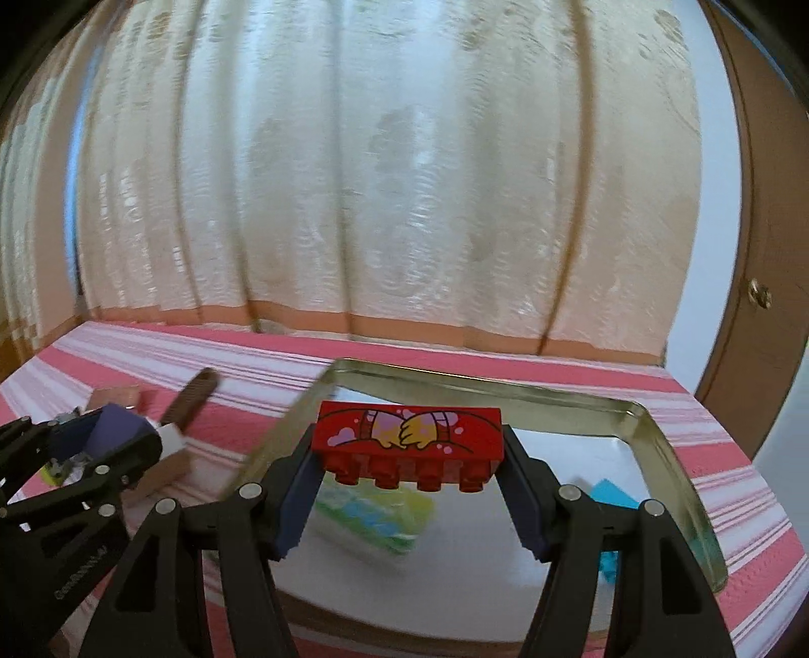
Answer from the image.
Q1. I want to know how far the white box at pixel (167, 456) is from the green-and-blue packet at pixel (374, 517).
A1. About 15.5 cm

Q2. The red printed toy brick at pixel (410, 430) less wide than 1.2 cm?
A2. No

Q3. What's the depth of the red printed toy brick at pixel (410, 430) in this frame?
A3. About 9.8 cm

